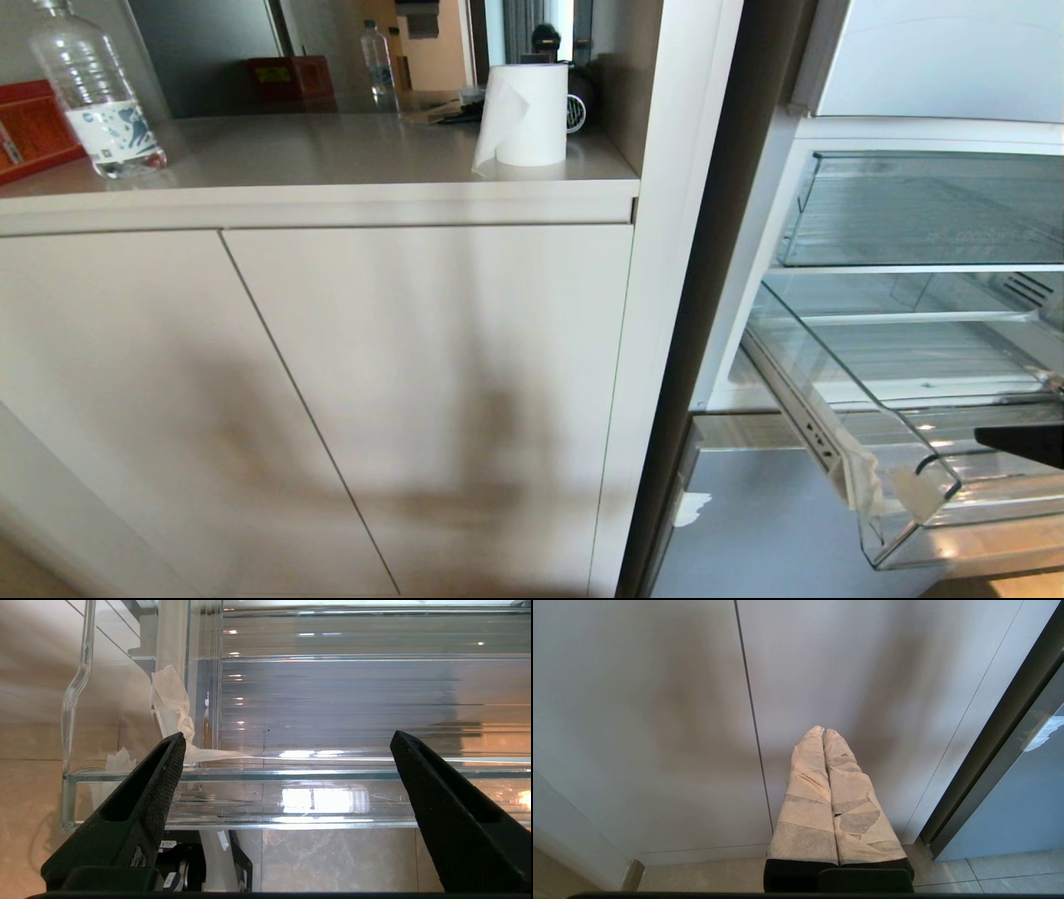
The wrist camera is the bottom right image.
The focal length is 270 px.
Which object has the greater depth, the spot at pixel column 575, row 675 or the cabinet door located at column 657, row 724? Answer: the cabinet door located at column 657, row 724
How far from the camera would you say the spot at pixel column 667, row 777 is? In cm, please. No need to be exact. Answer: 62 centimetres
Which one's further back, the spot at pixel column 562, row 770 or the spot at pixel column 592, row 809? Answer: the spot at pixel column 592, row 809
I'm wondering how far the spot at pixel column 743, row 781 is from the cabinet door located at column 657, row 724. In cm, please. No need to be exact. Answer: 24 centimetres
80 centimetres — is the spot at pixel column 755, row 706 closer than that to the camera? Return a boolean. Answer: true
